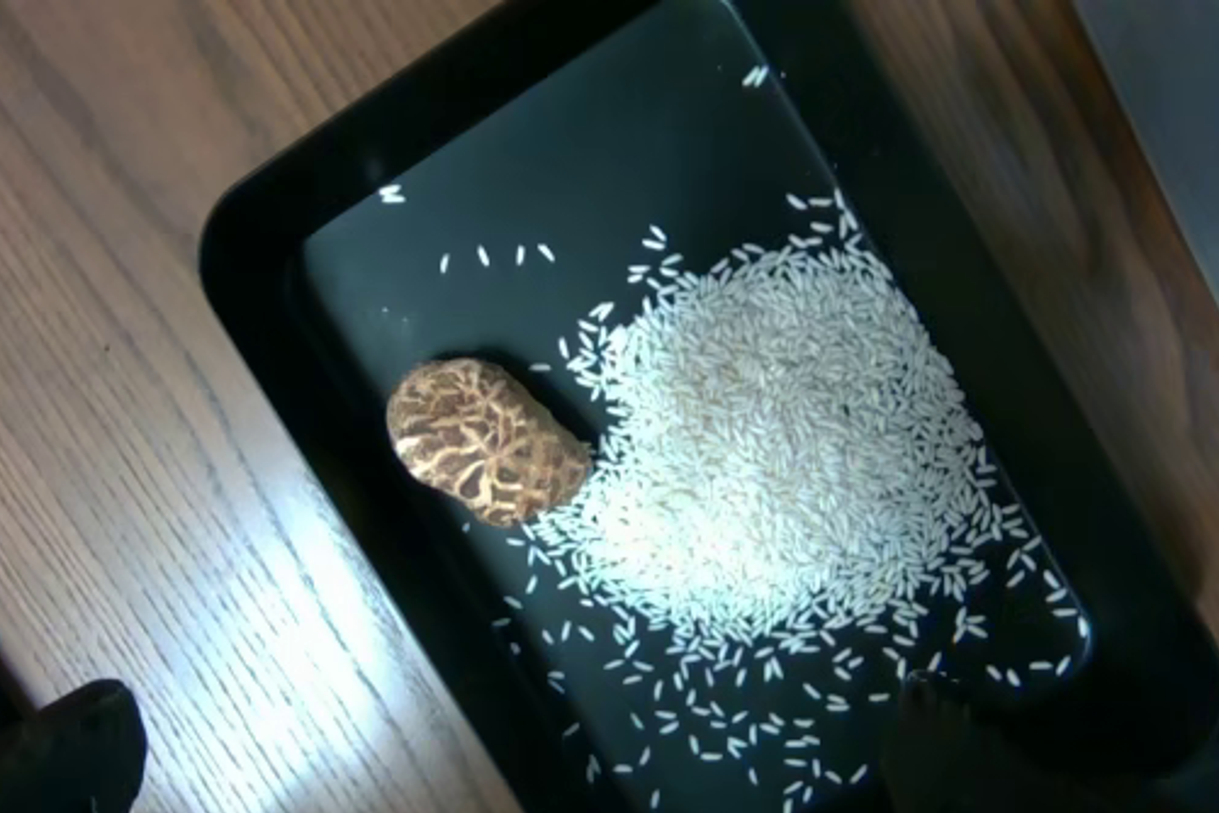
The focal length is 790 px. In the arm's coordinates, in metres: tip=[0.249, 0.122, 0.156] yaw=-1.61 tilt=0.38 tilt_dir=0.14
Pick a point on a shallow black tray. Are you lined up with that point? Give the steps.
Shallow black tray: pixel (339, 305)
Where the gripper would land: (544, 509)
Gap right in the image ≈ -0.069 m
Gap up in the image ≈ 0.062 m
Image right, in the arm's axes = (cos(yaw), sin(yaw)) = (cos(-1.61), sin(-1.61)) = (-0.039, -0.999)
Image up, in the arm's axes = (-sin(yaw), cos(yaw)) = (0.999, -0.039)
Move = gap right * image right + gap up * image up = -0.069 * (-0.039, -0.999) + 0.062 * (0.999, -0.039) = (0.065, 0.067) m
New position = tip + move = (0.249, 0.122) + (0.065, 0.067) = (0.314, 0.189) m
Distance to move = sqrt(0.065^2 + 0.067^2) = 0.093 m
Lined up (within 0.02 m)? 0.093 >= 0.02, so no
